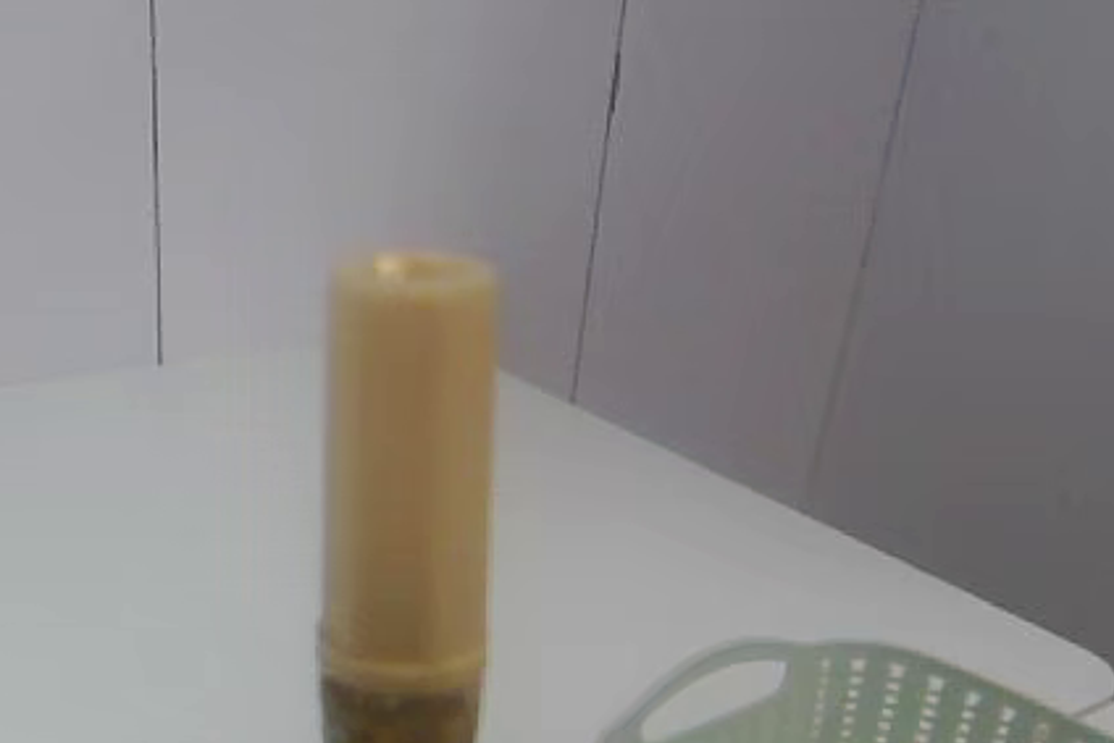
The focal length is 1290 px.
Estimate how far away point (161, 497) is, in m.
0.714
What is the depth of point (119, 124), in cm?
78.7
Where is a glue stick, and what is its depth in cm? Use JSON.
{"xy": [405, 494], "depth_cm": 9.9}
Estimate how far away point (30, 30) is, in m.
0.739
